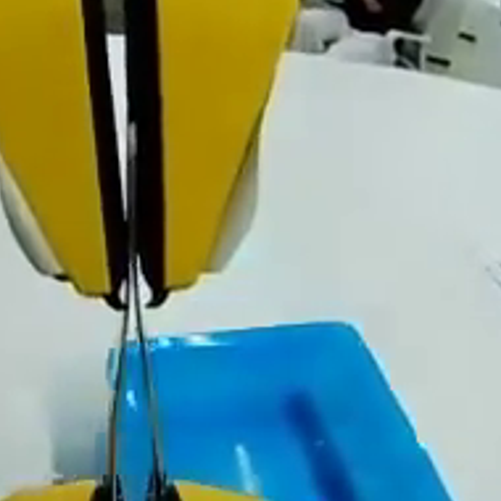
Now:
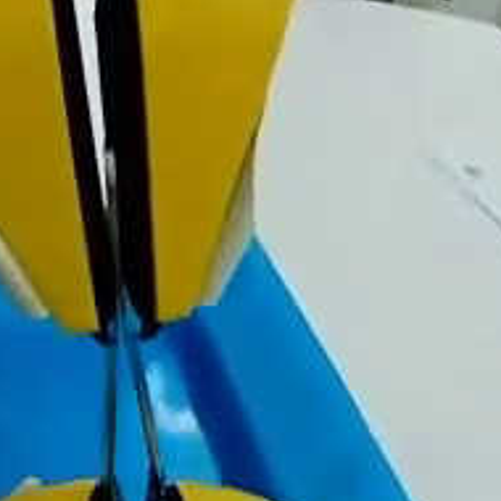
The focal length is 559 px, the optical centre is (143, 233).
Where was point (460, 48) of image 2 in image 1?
[491, 124]
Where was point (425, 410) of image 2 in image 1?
[463, 469]
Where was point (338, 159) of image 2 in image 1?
[396, 252]
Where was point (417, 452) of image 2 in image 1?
[457, 500]
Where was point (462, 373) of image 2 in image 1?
[489, 440]
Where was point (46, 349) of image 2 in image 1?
[197, 423]
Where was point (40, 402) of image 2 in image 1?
[199, 465]
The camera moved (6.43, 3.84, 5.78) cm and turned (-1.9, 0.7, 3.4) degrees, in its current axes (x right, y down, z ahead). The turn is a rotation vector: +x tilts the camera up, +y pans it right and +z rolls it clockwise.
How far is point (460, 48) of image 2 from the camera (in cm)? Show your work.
Same point in image 1: (491, 124)
Lens distortion: too large to triangulate
Depth ≈ 65.5 cm
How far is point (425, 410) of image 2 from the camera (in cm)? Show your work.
Same point in image 1: (463, 469)
Lens distortion: too large to triangulate
Depth ≈ 19.8 cm
